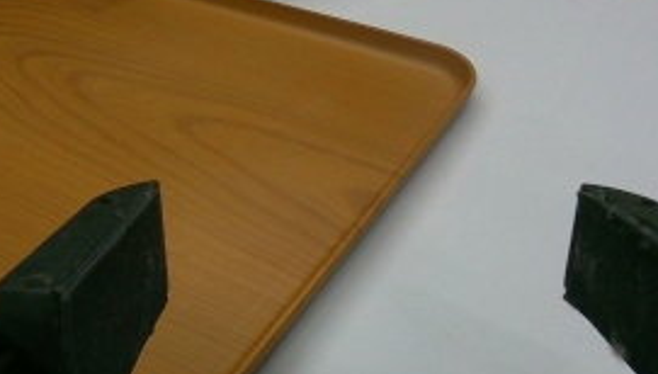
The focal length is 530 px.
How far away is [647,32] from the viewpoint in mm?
338

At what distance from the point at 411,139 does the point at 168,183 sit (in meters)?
0.114

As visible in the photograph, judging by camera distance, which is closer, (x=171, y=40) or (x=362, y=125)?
(x=362, y=125)

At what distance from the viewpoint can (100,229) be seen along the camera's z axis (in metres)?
0.077

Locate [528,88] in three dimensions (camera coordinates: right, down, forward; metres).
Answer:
(0.109, -0.054, 0.290)

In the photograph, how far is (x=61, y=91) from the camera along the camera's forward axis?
0.290m

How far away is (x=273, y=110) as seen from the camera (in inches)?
10.73

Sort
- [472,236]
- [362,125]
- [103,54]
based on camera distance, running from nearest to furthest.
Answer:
[472,236] → [362,125] → [103,54]

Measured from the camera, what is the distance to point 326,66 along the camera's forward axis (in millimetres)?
305

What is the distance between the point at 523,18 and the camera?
0.357 metres

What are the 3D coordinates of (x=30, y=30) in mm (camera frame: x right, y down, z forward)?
(-200, -105, 347)

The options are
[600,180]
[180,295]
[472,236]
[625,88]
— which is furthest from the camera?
[625,88]

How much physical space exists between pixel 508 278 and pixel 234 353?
0.101m

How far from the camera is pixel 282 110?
0.272 metres

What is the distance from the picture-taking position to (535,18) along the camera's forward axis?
357 millimetres

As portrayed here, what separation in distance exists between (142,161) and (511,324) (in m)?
0.172

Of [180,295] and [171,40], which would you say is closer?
[180,295]

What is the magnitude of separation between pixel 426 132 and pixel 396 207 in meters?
0.053

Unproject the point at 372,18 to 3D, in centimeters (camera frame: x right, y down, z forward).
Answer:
(3.0, -11.5, 35.8)

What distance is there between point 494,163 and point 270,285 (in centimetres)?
11.8

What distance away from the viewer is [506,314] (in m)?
0.183

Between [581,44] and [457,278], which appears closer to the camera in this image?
[457,278]

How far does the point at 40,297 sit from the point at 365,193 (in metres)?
0.171
